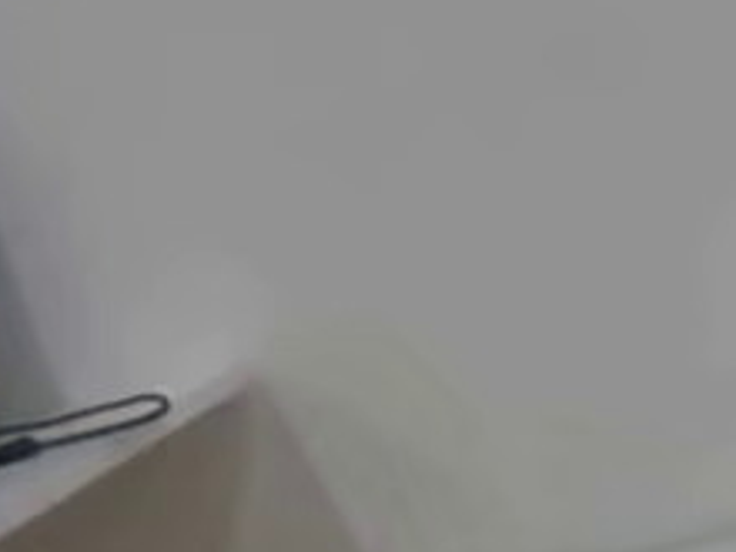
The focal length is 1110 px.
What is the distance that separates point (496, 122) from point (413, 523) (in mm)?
288

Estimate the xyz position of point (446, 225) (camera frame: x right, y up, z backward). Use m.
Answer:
(0.056, 0.034, -0.767)

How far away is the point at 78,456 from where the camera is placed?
25.68 inches

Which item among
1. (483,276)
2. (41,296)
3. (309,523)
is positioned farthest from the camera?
(41,296)

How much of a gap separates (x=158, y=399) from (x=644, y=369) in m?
0.307

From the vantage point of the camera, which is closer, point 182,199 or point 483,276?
point 483,276

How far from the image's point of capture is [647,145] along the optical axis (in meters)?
0.710

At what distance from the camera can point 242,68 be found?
81.8 centimetres

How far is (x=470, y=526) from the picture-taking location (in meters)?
0.774

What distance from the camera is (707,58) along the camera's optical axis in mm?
692

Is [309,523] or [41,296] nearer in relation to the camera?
[309,523]

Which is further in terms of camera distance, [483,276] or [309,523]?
[309,523]

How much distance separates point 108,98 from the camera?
86.1 cm

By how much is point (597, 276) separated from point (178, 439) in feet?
1.119

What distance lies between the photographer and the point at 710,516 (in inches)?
27.60

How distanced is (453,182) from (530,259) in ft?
0.242

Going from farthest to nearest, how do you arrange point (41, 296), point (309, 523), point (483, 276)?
point (41, 296), point (309, 523), point (483, 276)

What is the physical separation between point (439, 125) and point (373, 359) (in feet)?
0.554

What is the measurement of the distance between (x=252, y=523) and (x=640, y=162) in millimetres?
391

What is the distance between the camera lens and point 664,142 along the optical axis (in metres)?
0.705

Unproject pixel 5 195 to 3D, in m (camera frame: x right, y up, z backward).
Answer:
(-0.261, 0.056, -0.901)

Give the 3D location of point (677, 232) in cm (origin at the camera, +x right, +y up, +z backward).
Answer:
(20.2, 3.0, -70.4)

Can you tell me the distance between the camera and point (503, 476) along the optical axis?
2.498 feet
